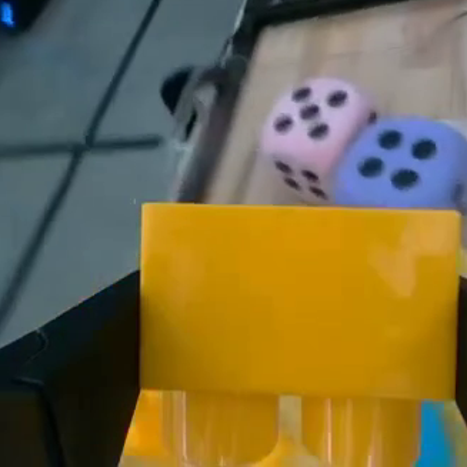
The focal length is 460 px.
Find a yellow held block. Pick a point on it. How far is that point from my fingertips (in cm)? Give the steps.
Where the fingertips would meet: at (295, 295), depth: about 11.0 cm
Yellow held block: at (302, 314), depth: about 9.1 cm
Ahead = object depth - fingertip depth = 9.1 - 11.0 = -1.9 cm
Right of the fingertips: about 0.0 cm
Down from the fingertips: about 0.1 cm
Total distance = sqrt(ahead^2 + right^2 + down^2) = sqrt((-1.9)^2 + 0.0^2 + 0.1^2) = 1.9 cm
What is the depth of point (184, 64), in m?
2.040
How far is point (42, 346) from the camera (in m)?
0.068
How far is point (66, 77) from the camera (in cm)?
243.1
